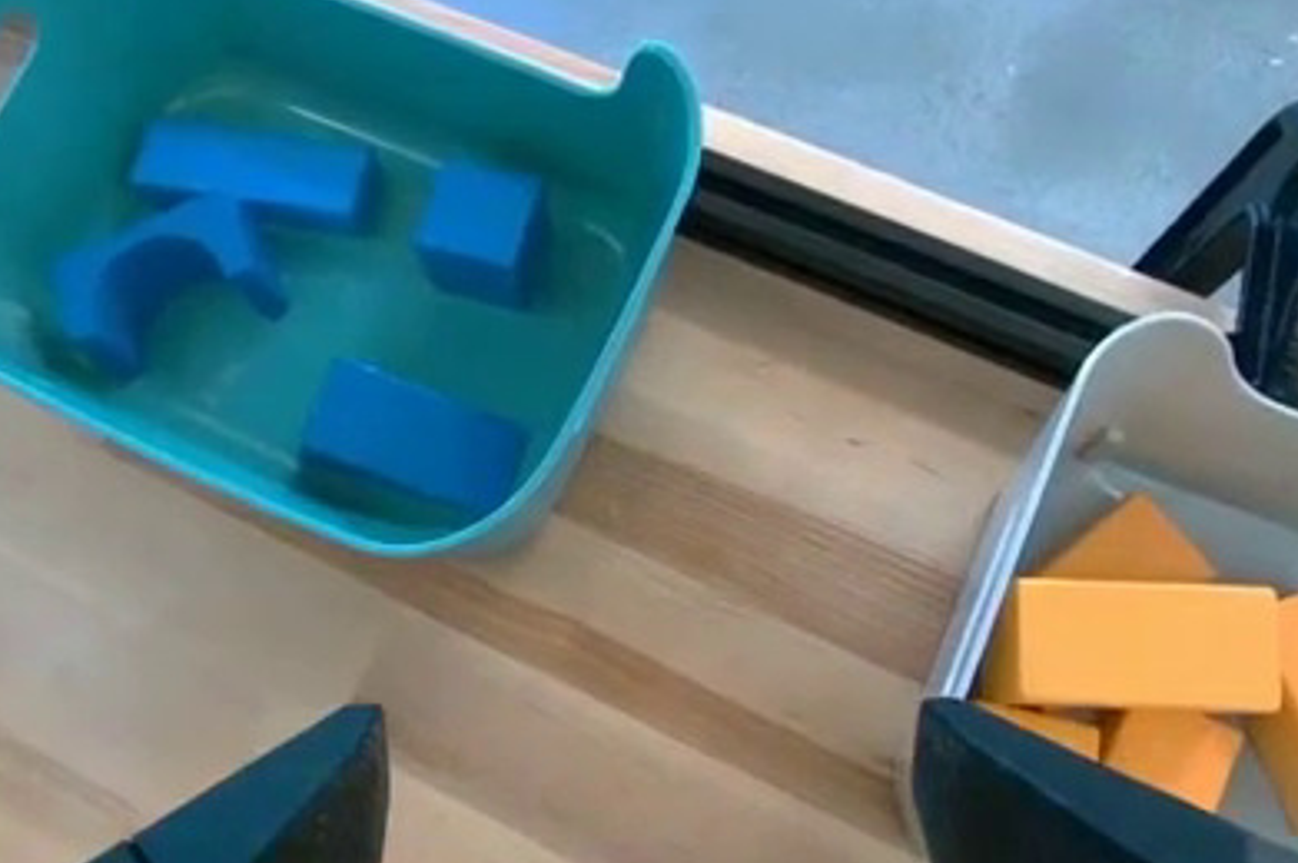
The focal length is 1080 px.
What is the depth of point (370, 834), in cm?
9.8
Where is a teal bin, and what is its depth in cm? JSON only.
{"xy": [220, 41], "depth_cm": 35.0}
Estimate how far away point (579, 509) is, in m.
0.33
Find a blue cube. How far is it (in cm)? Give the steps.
Position in the image: (486, 214)
Edges: (468, 294), (498, 171)
Size in pixels = √((498 - 468)² + (294 - 171)²) = 127 px
Actual size ≈ 3.7 cm
Depth = focal length × actual size / size in pixels = 1080 × 3.7 / 127 = 31.5 cm
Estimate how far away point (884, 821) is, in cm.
30.5
